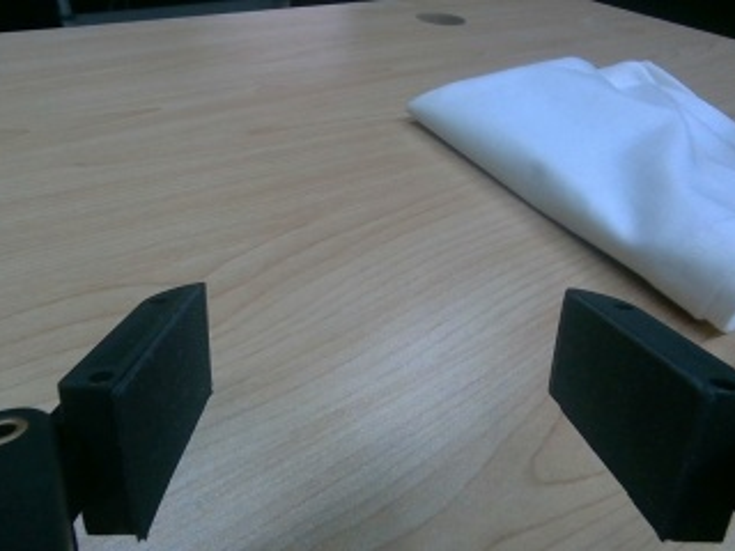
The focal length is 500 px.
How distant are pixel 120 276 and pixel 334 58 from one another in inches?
10.82

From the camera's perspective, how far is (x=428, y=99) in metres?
0.287

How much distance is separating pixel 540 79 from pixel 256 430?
24.7 cm

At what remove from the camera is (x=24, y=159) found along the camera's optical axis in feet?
0.771

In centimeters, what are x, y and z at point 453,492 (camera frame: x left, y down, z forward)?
(-2.2, 5.6, 13.1)

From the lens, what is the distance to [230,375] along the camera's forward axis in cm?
15.1

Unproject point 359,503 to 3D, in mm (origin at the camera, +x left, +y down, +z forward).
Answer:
(2, 58, 126)

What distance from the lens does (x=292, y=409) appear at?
144mm

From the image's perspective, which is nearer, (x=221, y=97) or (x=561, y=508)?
(x=561, y=508)

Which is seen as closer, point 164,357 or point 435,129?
point 164,357

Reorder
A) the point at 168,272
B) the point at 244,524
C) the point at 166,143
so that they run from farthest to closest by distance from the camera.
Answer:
the point at 166,143
the point at 168,272
the point at 244,524

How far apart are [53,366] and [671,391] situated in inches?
6.21

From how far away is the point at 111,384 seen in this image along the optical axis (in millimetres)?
61

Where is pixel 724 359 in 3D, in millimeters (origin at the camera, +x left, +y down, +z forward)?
(-121, 29, 177)

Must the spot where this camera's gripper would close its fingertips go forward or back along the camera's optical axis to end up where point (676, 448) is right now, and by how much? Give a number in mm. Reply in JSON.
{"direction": "back", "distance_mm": 44}

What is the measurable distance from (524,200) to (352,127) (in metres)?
0.110

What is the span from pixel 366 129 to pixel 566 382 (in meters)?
0.224

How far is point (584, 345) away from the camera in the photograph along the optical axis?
0.299ft

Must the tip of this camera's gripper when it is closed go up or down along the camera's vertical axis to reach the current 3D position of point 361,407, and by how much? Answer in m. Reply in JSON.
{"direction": "down", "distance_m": 0.031}

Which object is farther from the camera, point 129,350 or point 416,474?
point 416,474

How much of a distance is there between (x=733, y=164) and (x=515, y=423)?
7.23 inches

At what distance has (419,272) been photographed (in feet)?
0.648

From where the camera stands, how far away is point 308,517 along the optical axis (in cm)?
12.1

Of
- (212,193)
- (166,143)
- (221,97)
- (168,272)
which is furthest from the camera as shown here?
(221,97)

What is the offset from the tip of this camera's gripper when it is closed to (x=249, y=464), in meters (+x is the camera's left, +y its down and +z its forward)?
(0.033, 0.043, 0.016)

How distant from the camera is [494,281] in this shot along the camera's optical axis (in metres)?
0.198

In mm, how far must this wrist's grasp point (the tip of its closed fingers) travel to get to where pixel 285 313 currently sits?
67
